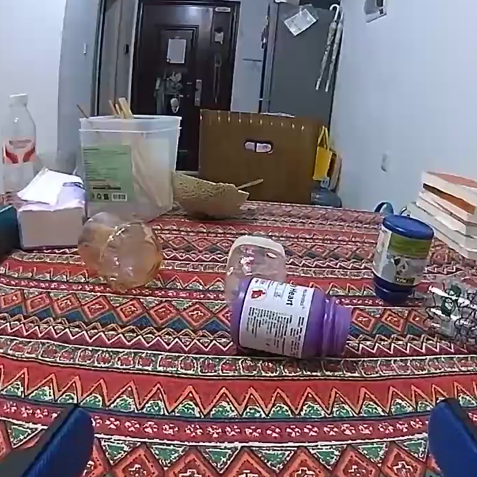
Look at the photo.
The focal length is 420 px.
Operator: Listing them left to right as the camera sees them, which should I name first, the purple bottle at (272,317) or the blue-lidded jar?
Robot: The purple bottle
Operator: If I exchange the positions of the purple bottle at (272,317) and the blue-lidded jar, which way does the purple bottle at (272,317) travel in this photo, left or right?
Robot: Right
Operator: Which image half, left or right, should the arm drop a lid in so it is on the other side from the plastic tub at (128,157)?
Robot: Right
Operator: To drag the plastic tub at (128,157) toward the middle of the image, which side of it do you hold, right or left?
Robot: Right
